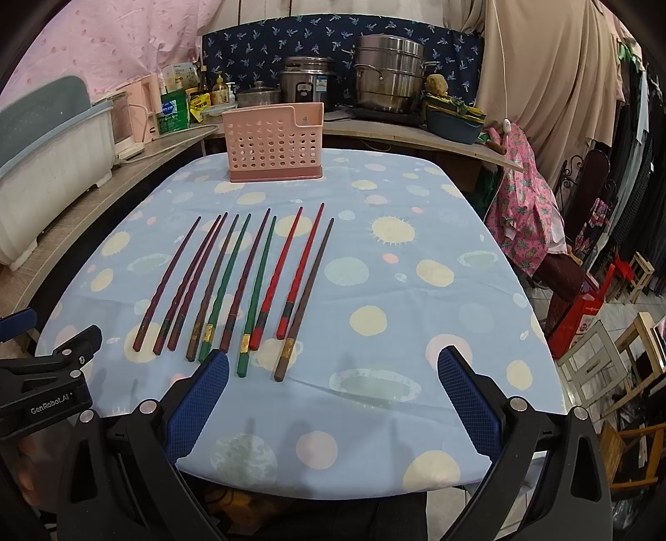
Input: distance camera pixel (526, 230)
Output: Pixel (526, 230) sits about 31.8 in away.
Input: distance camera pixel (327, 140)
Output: Pixel (327, 140) sits about 28.7 in away.
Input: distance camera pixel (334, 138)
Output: Pixel (334, 138) sits about 28.6 in away.
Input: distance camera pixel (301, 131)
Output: Pixel (301, 131) sits about 15.9 in away.
